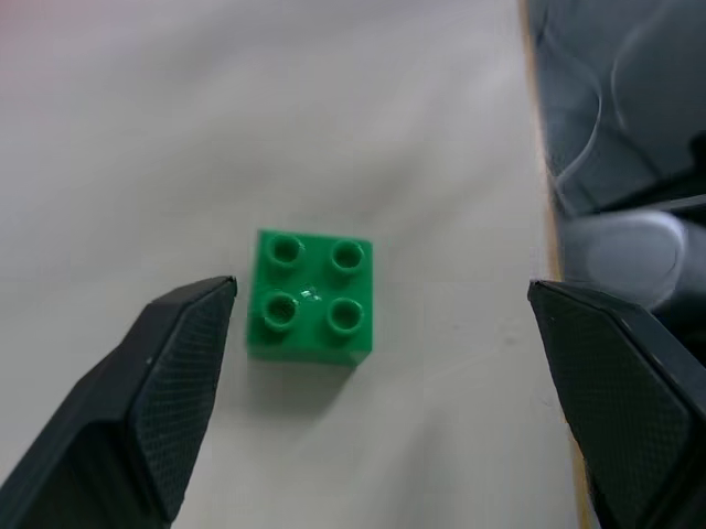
Q1. what is distance of point x=268, y=412 to the camera
Report lengths in cm. Number only.
A1. 11.3

Q2. Say how far point x=268, y=412 is from point x=308, y=314. Report lengths in cm. Number only.
A2. 2.8

Q3. Estimate how far from the lens point x=672, y=250 is. Report lengths in cm. Number only.
A3. 31.2

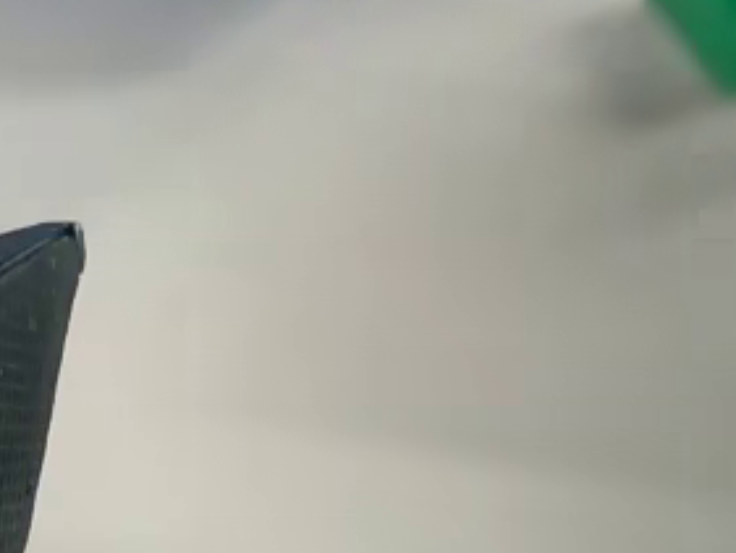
Q4. what is distance of point x=569, y=116 to the camera
Report lengths in cm. Number only.
A4. 18.9

Q5. Say how far point x=643, y=134 is from point x=574, y=213. Report lengths in cm. Number only.
A5. 2.1

Q6. Estimate how far from the lens point x=577, y=203 is. Report lengths in cm. Number only.
A6. 17.8

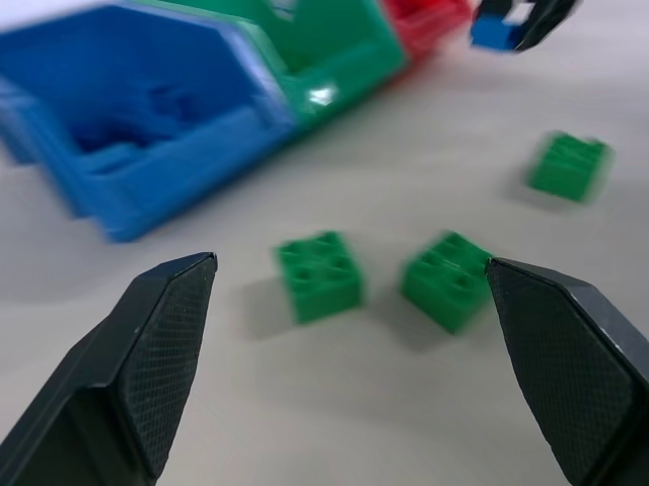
Q7. what is distance of point x=185, y=172 to the camera
Report lengths in cm. Number only.
A7. 19.6

Q8. Say how far point x=74, y=160 is from point x=145, y=462. Report lengths in cm. Number only.
A8. 15.9

Q9. Estimate how far from the lens point x=527, y=330 is. Report lengths in cm. Number only.
A9. 8.3

